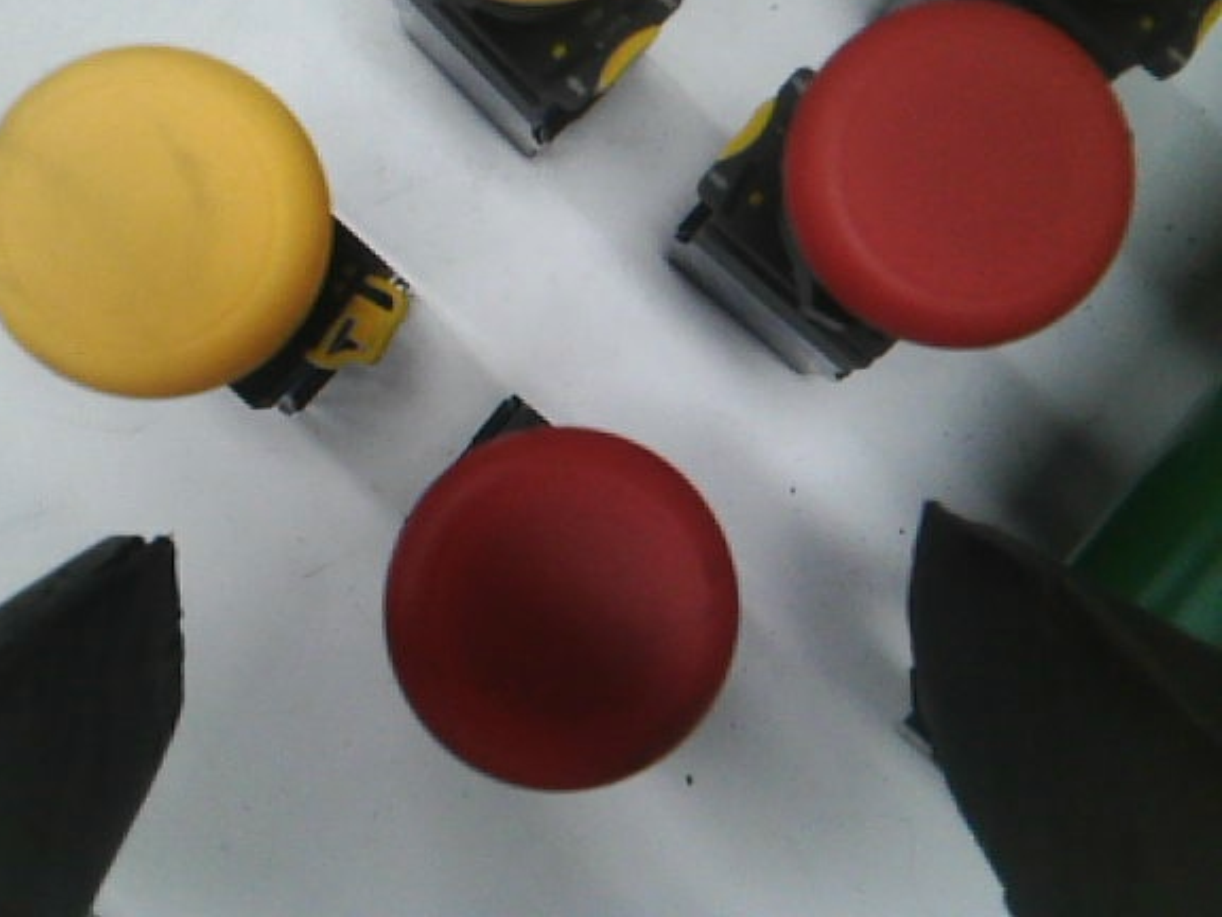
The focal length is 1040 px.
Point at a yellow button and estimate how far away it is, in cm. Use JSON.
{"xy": [153, 204], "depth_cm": 11.1}
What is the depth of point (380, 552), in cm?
18.4
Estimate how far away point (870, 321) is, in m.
0.117
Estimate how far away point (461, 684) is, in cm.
11.0
